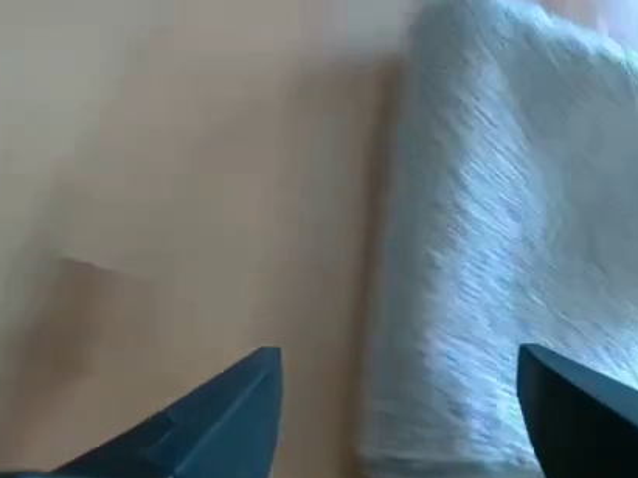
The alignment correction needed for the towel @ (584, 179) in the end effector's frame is 61 millimeters to the right and 31 millimeters up.
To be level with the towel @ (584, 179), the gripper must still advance 61 millimeters.
